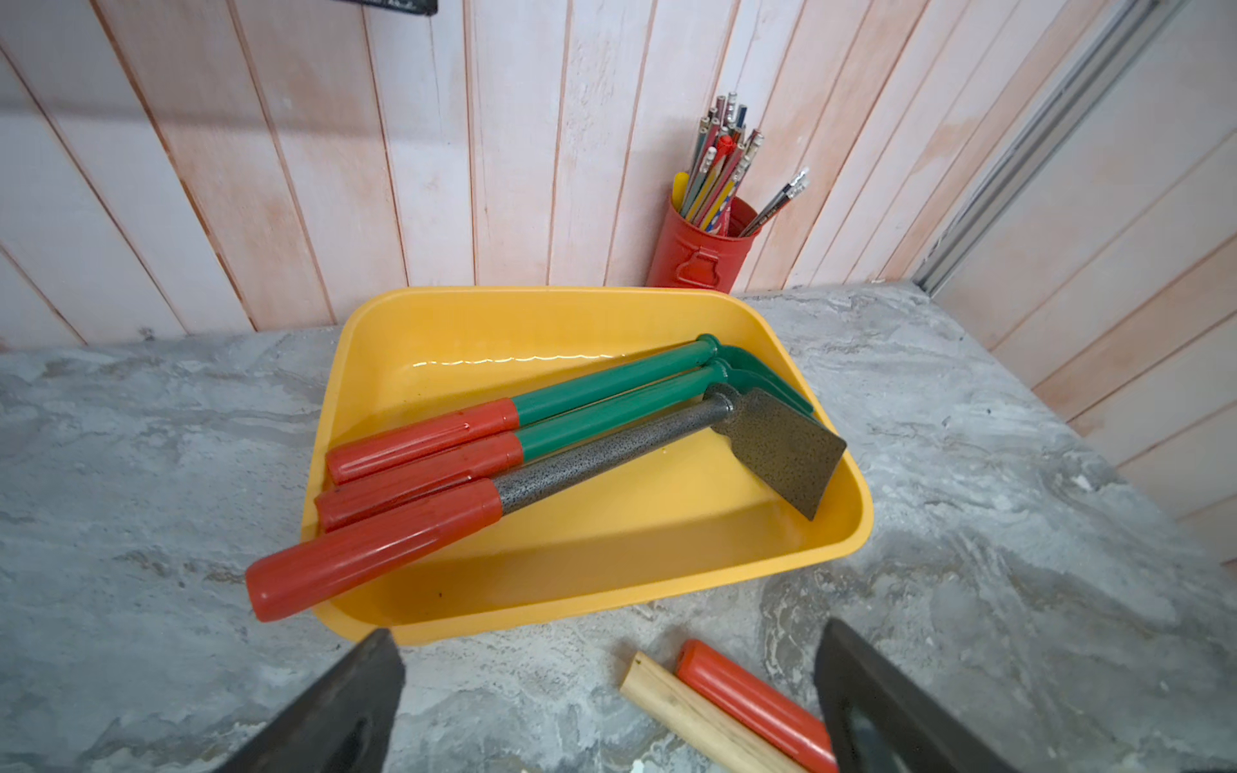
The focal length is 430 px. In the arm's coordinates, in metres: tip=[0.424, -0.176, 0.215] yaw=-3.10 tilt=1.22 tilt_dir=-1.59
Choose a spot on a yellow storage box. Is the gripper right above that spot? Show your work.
Yellow storage box: at (603, 602)
Going straight down, the gripper lands at: (544, 748)
Offset right in the image ≈ 0.020 m
Offset up in the image ≈ 0.050 m
Image right, in the arm's axes = (cos(yaw), sin(yaw)) = (cos(-3.10), sin(-3.10)) = (-0.999, -0.042)
Image up, in the arm's axes = (-sin(yaw), cos(yaw)) = (0.042, -0.999)
Move = offset right · image right + offset up · image up = 0.020 · (-0.999, -0.042) + 0.050 · (0.042, -0.999) = (-0.018, -0.051) m
Goal = tip + move = (0.424, -0.176) + (-0.018, -0.051) = (0.406, -0.227) m
Length of the move = √((-0.018)² + (-0.051)²) = 0.054 m
Lined up (within 0.02 m)? 0.054 ≥ 0.02, so no
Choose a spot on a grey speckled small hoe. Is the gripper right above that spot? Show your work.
Grey speckled small hoe: at (603, 462)
Going straight down, the gripper lands at: (544, 748)
Offset right in the image ≈ 0.022 m
Offset up in the image ≈ 0.140 m
Image right, in the arm's axes = (cos(yaw), sin(yaw)) = (cos(-3.10), sin(-3.10)) = (-0.999, -0.042)
Image up, in the arm's axes = (-sin(yaw), cos(yaw)) = (0.042, -0.999)
Move = offset right · image right + offset up · image up = 0.022 · (-0.999, -0.042) + 0.140 · (0.042, -0.999) = (-0.016, -0.141) m
Goal = tip + move = (0.424, -0.176) + (-0.016, -0.141) = (0.408, -0.317) m
Length of the move = √((-0.016)² + (-0.141)²) = 0.142 m
Lined up (within 0.02 m)? 0.142 ≥ 0.02, so no
